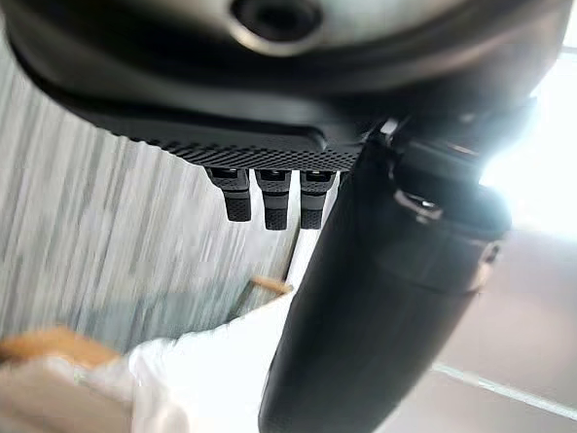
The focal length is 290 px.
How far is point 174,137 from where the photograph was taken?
2.85 inches

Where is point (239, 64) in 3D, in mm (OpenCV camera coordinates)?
(-9, -28, 55)

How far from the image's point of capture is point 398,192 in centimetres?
6.1

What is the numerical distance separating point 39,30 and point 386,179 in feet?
0.23

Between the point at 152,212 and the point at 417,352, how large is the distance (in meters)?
0.90

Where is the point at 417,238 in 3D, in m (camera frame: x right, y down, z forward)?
(0.027, 0.005, 0.059)

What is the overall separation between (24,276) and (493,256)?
852mm

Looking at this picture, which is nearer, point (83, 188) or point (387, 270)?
point (387, 270)

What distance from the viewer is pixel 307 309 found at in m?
0.07

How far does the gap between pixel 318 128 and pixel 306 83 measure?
0.038 ft

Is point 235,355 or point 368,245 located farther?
point 235,355

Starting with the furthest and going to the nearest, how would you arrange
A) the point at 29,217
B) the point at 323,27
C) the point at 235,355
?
the point at 235,355
the point at 29,217
the point at 323,27

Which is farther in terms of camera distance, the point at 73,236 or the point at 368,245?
the point at 73,236

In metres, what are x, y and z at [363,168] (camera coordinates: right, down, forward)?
(0.017, -0.011, 0.065)

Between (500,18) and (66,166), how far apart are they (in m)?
0.79

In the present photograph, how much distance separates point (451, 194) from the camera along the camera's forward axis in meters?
0.06

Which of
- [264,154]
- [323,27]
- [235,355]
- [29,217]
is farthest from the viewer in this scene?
[235,355]

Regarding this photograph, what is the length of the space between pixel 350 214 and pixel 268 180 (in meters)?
0.10

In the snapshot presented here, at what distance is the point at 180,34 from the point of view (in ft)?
0.17

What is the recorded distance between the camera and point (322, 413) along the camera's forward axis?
78mm

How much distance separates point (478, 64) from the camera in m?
0.05

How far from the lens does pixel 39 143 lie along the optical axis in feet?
1.96

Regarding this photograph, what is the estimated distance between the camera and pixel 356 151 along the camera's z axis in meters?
0.09
